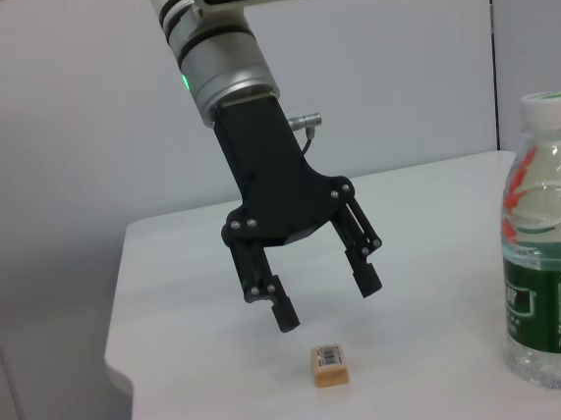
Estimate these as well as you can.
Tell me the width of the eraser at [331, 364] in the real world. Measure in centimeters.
2.3cm.
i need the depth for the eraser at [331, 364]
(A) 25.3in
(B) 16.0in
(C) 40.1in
(B) 16.0in
